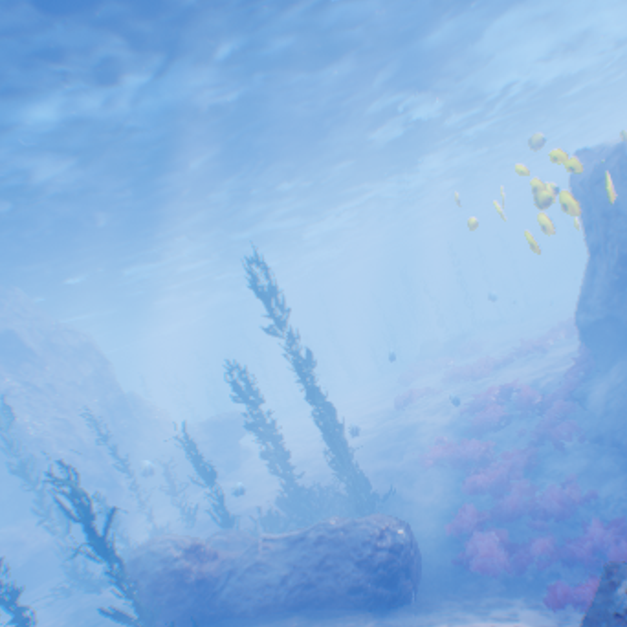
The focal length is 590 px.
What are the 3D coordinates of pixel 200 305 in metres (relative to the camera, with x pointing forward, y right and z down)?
(62.78, -10.71, -0.23)

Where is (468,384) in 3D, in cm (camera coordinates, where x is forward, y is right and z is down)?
(2726, 755, 347)

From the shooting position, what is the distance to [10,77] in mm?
15892

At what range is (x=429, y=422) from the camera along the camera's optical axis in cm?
2339

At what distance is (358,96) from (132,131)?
8791 millimetres

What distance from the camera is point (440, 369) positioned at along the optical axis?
3588 centimetres

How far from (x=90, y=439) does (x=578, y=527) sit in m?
21.8

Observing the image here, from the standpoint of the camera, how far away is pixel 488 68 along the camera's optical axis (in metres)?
26.9

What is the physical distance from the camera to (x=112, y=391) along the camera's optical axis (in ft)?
106

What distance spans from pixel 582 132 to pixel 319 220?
25.6 metres

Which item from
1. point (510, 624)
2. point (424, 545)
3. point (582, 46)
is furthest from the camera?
point (582, 46)

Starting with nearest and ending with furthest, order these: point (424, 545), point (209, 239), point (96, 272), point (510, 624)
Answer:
point (510, 624)
point (424, 545)
point (96, 272)
point (209, 239)

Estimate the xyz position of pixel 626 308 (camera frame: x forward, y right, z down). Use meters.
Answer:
(15.94, 9.08, -0.14)

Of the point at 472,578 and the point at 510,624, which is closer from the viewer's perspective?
the point at 510,624

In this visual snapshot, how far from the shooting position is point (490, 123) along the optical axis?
36.3m

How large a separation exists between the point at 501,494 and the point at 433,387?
51.3 feet

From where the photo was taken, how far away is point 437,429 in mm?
22365

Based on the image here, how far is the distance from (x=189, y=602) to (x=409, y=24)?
18.2 metres

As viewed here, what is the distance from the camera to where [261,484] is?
2491 cm

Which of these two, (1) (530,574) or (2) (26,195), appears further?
(2) (26,195)

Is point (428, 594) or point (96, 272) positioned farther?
point (96, 272)

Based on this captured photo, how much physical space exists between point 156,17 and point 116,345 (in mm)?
55659

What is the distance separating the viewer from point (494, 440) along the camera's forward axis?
1954 cm
